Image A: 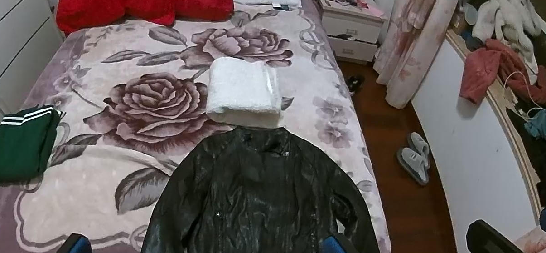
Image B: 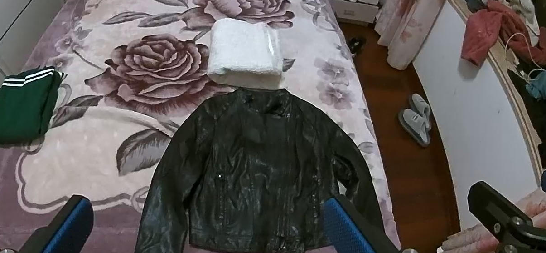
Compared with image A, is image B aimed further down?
yes
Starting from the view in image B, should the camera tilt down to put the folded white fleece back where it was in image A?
no
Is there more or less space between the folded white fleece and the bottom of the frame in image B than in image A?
more
